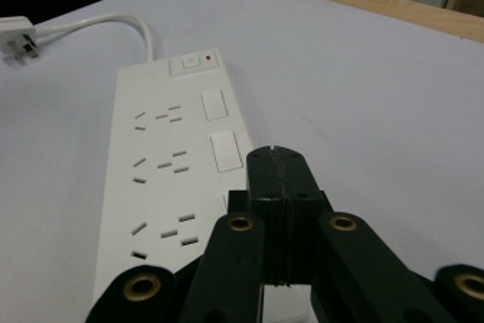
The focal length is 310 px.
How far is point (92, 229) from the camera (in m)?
0.18
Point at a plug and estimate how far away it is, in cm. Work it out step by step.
Position in the image: (12, 29)
Endpoints: (12, 18), (15, 57)
Size in the image = √((15 - 12)² + (57 - 18)²) = 39 px
Physical size ≈ 3.9 cm
Distance = focal length × physical size / size in the image = 310 × 3.9 / 39 = 31.0 cm
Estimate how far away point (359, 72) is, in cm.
25.5
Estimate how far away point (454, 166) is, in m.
0.18
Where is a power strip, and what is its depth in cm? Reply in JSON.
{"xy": [180, 143], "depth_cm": 18.5}
